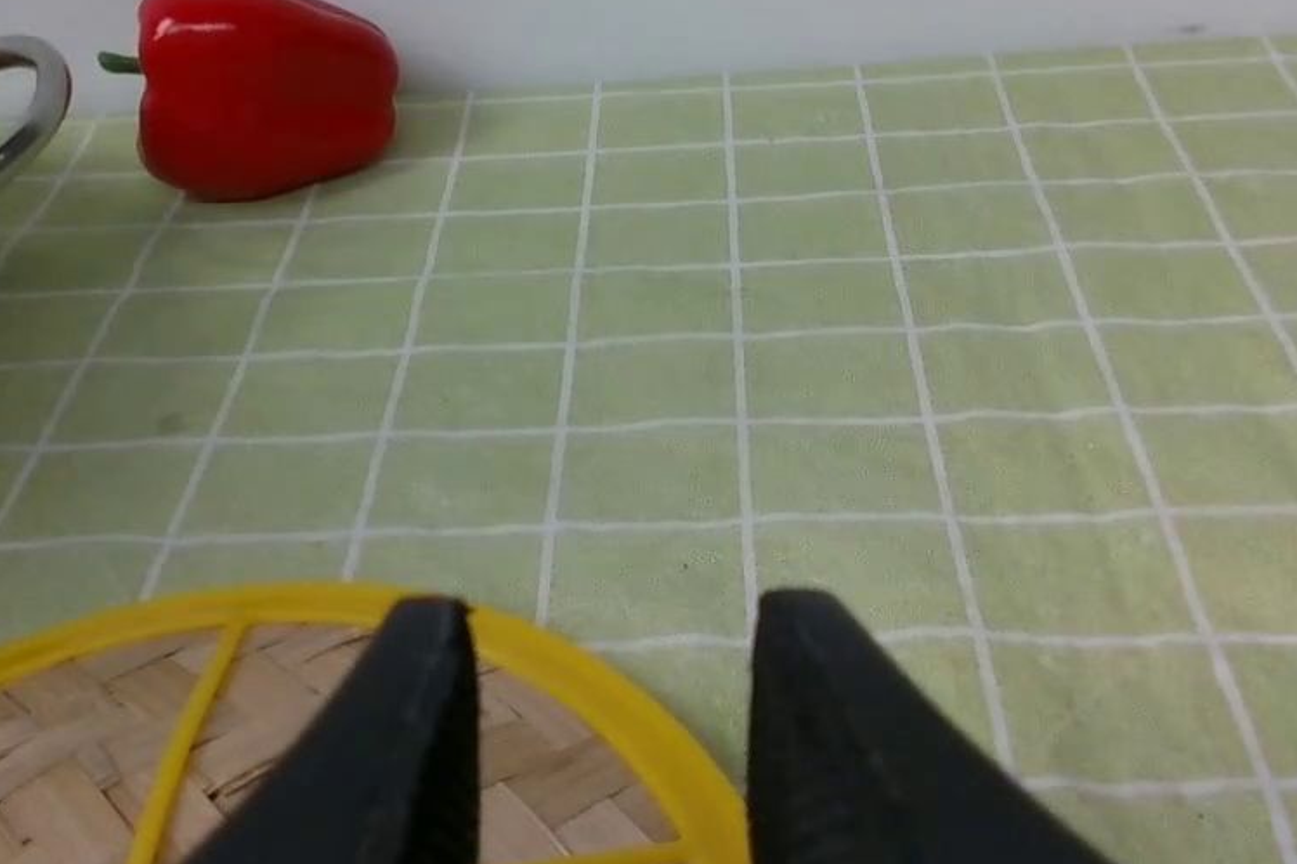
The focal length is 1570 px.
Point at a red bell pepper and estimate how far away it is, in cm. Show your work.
Position in the image: (271, 70)
Edge pixels: (139, 113), (385, 38)
Apparent size = sqrt((385 - 139)^2 + (113 - 38)^2) = 257 px
Real size ≈ 8.5 cm
Distance from the camera = focal length * real size / apparent size = 1570 * 8.5 / 257 = 51.9 cm
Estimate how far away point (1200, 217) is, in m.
0.427
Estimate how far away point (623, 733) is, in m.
0.274
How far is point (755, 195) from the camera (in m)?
0.468
